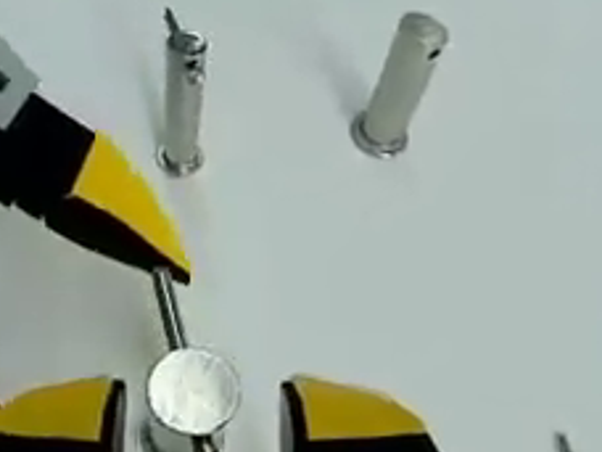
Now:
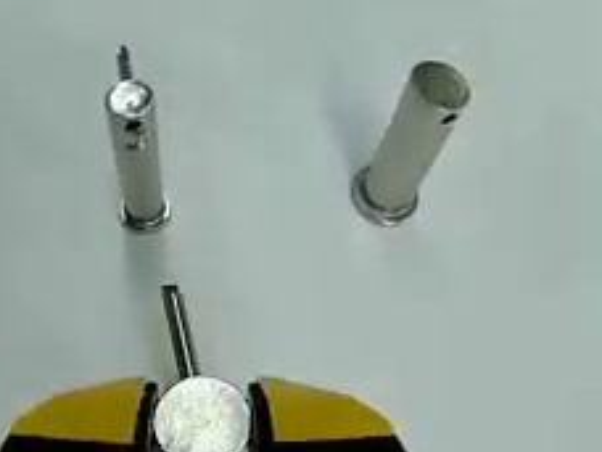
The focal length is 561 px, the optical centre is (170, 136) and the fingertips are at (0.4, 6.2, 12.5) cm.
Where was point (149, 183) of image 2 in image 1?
[188, 128]
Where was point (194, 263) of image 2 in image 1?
[220, 198]
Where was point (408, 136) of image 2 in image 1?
[400, 74]
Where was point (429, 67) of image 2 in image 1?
[413, 17]
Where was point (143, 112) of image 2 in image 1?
[199, 56]
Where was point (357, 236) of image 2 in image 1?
[358, 166]
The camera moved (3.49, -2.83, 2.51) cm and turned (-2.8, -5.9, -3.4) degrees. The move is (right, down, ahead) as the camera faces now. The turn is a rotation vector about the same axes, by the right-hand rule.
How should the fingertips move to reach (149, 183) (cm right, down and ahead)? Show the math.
In image 1: (188, 128)
Lens distortion: small
Without the rotation = (188, 128) rotated by (2.8, 5.9, 3.4) degrees = (248, 103)
Parallax in x = 248 - 149 = 99 px
Pixels from centre = 248 - 170 = 78 px
Depth = (focal length × move right - pixels from centre × move ahead) / parallax = (561 × 3.49 - 78 × 2.51) / 99 = (1957.89 - 195.78) / 99 = 1762.11 / 99 = 17.8 cm
Right of the camera = (x - centre x) × depth / focal length = (149 - 170) × 17.8 / 561 = -0.7 cm
Down from the camera = (y - centre y) × depth / focal length = (183 - 136) × 17.8 / 561 = 1.5 cm
From the fingertips = (right, down, depth) - fingertips = (-0.7, 1.5, 17.8) - (0.4, 6.2, 12.5) = (-1.1, -4.7, 5.3) cm
Between the fingers? no
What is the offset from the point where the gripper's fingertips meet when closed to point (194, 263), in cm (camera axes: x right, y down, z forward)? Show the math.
In image 1: (220, 198)
Lens distortion: small
Without the rotation = (220, 198) rotated by (2.8, 5.9, 3.4) degrees = (276, 176)
Parallax in y = 176 - 263 = -87 px
Pixels from centre = 176 - 136 = 40 px
Depth = (focal length × move down - pixels from centre × move ahead) / parallax = (561 × (-2.83) - 40 × 2.51) / (-87) = (-1587.63 - 100.4) / (-87) = -1688.03 / (-87) = 19.4 cm
Right of the camera = (x - centre x) × depth / focal length = (194 - 170) × 19.4 / 561 = 0.8 cm
Down from the camera = (y - centre y) × depth / focal length = (263 - 136) × 19.4 / 561 = 4.4 cm
From the fingertips = (right, down, depth) - fingertips = (0.8, 4.4, 19.4) - (0.4, 6.2, 12.5) = (0.4, -1.8, 6.9) cm
Between the fingers? no
